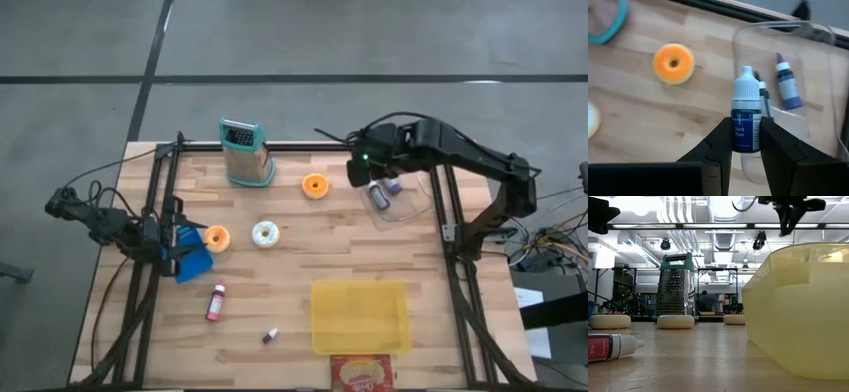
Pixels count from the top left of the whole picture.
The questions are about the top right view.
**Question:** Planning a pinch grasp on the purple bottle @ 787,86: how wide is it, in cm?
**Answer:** 3.4 centimeters.

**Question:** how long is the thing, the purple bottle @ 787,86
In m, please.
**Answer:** 0.120 meters.

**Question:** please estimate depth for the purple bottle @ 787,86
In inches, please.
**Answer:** 14.0 inches.

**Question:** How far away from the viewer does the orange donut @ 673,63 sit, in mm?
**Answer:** 363 millimeters.

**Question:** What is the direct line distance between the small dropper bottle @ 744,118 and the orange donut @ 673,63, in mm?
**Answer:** 307 millimeters.

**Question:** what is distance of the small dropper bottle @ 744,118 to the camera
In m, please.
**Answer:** 0.095 meters.

